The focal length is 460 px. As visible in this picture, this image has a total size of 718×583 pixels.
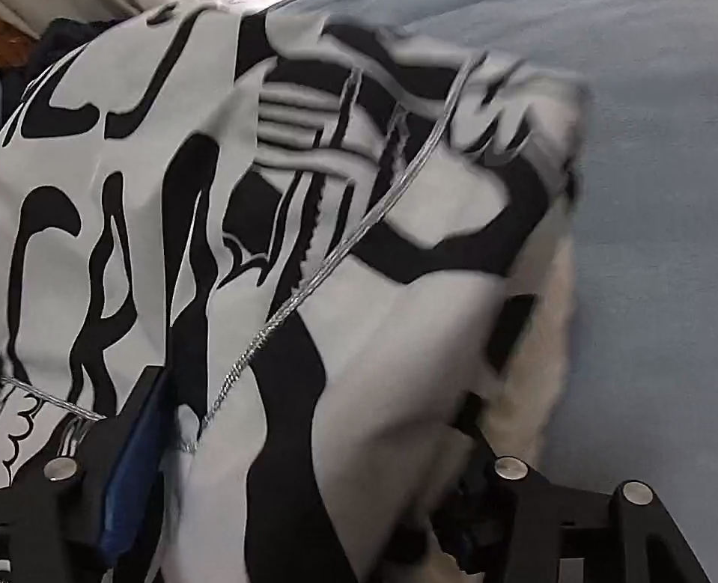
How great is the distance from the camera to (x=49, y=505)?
0.055 meters

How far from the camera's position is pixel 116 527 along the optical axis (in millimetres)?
58

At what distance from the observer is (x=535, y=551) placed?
0.060 m

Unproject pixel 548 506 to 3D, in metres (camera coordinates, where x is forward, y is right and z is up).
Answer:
(0.070, 0.034, -0.037)

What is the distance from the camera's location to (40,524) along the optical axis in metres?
0.051

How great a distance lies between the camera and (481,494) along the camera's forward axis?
0.078 m

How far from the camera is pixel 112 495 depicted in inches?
2.41

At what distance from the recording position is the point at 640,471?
0.110 metres

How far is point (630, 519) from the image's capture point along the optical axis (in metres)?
0.065

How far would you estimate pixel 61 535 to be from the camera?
0.167 feet
